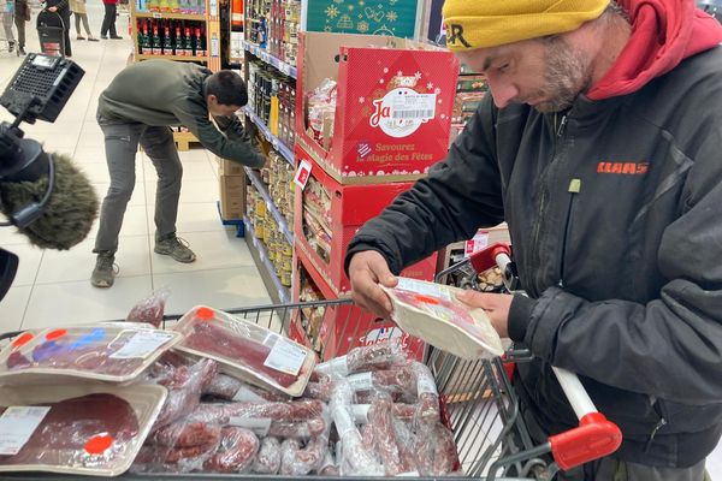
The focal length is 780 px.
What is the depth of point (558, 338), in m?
1.302
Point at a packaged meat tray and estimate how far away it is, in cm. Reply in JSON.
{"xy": [247, 350], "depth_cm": 155.1}
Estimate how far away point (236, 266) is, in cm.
402.5
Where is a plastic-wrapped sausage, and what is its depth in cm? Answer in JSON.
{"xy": [365, 358], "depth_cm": 164.2}
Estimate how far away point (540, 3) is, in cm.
127.6
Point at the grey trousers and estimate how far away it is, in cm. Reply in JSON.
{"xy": [126, 178], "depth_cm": 366.4}
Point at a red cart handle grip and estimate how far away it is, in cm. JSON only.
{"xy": [586, 441], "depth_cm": 120.9}
